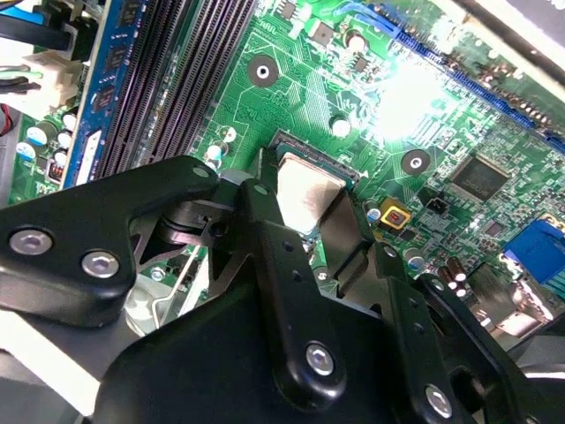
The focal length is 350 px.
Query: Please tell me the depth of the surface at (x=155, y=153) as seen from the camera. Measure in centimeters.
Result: Around 14.9 cm.
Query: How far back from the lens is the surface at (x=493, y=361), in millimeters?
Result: That's 94 mm.
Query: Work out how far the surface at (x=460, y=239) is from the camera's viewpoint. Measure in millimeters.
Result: Its depth is about 172 mm.
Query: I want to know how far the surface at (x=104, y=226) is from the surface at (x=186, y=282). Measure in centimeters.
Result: About 10.7 cm apart.
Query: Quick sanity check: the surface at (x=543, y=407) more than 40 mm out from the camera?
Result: Yes
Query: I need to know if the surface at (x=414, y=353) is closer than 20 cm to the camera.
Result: Yes
